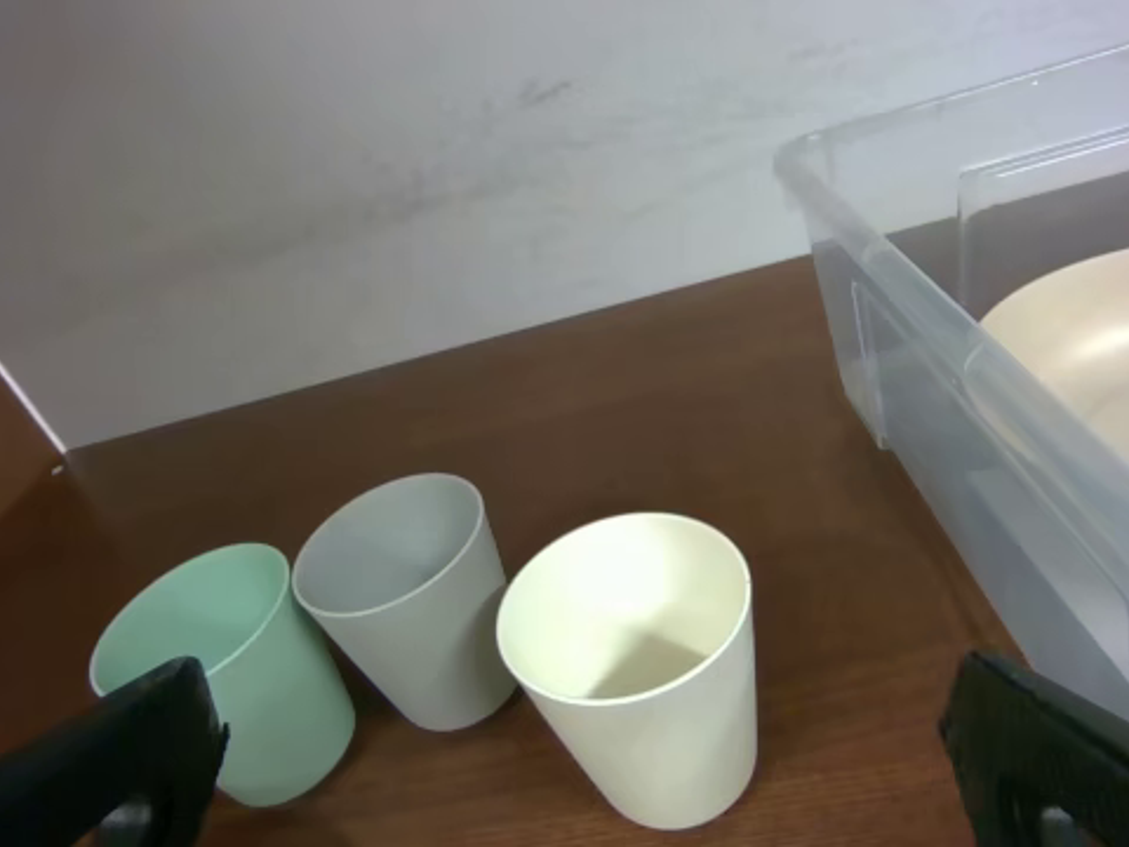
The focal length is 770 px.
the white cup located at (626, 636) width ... 71 mm.
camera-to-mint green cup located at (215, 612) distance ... 321 mm.
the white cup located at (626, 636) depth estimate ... 275 mm.
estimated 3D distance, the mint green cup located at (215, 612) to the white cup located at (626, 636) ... 178 mm.
